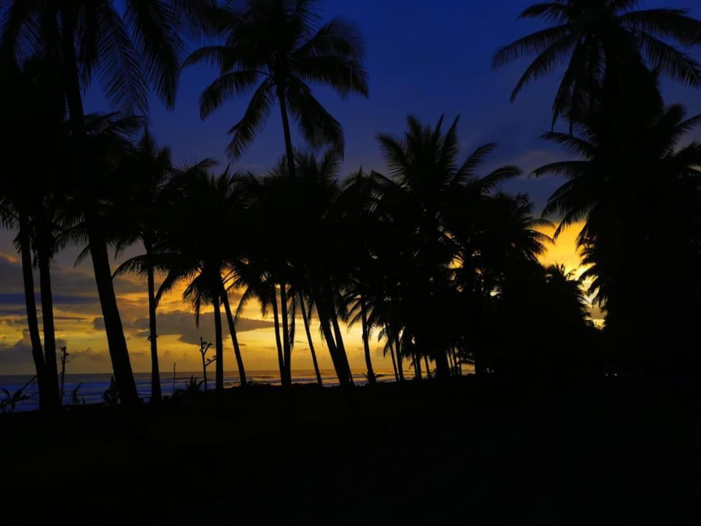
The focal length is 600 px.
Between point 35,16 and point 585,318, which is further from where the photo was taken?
point 585,318

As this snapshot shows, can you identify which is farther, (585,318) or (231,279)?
(585,318)

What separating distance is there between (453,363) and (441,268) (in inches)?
419

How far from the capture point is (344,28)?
696 inches

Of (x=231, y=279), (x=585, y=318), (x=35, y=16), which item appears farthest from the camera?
(x=585, y=318)

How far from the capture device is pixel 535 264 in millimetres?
24728

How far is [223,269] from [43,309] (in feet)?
25.5

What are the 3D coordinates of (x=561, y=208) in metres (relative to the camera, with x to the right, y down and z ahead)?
(8.44, -2.16, 24.28)

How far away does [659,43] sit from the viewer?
1764 centimetres

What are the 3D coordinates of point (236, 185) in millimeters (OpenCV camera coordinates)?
(-4467, -3061, 23544)

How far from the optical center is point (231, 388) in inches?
1404

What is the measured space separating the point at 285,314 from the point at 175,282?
393 inches

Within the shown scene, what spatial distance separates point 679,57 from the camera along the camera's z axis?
679 inches

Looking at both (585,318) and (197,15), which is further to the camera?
(585,318)

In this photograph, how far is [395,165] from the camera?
22240 millimetres

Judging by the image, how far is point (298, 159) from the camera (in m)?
21.6

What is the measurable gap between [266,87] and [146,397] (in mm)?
36357

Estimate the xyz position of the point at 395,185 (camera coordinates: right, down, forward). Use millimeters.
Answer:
(1587, -2780, 21535)

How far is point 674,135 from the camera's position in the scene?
22.5 meters

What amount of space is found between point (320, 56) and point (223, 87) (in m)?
3.09

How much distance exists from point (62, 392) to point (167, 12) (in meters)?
13.8

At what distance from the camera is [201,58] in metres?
18.1

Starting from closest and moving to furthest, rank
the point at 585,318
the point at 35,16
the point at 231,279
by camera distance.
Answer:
1. the point at 35,16
2. the point at 231,279
3. the point at 585,318
